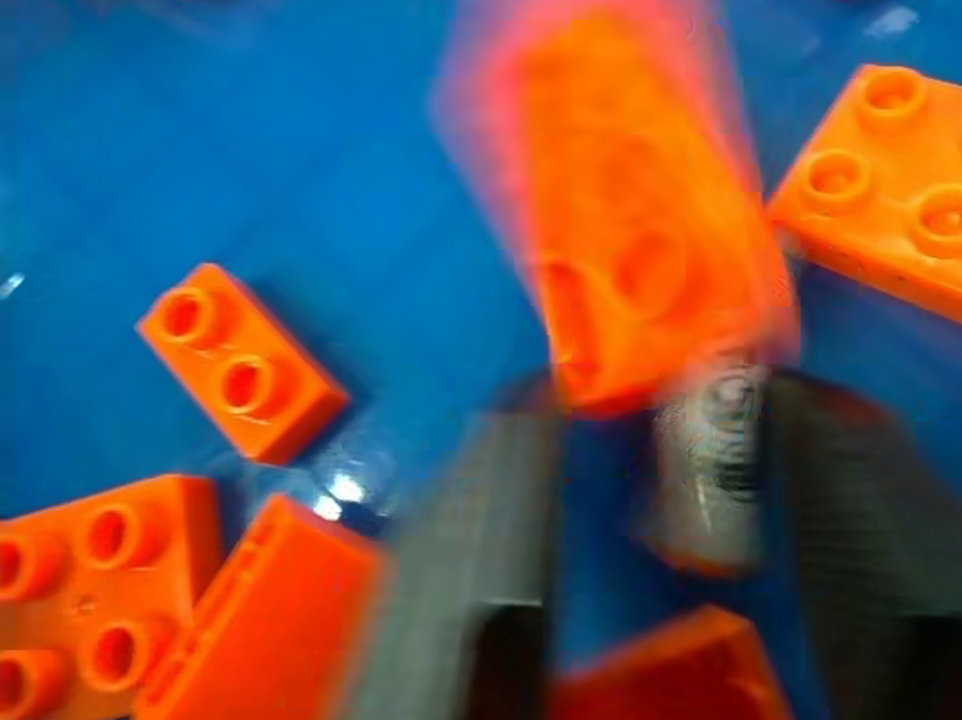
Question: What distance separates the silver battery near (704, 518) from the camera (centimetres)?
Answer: roughly 8.9cm

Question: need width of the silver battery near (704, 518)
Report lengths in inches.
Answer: roughly 0.5in

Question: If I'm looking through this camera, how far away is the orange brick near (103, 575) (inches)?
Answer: roughly 4.0in

